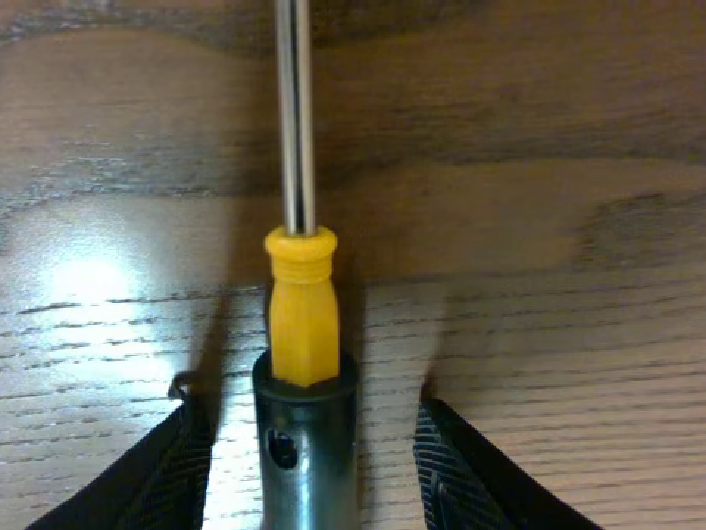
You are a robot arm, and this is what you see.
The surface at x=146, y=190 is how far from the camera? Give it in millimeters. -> About 74 mm
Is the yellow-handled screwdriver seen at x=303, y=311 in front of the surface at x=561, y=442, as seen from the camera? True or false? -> True
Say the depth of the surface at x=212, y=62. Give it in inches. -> About 2.6 in
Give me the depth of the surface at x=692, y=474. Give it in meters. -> About 0.112 m
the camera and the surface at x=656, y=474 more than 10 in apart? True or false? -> False
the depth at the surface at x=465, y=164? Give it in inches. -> About 3.1 in
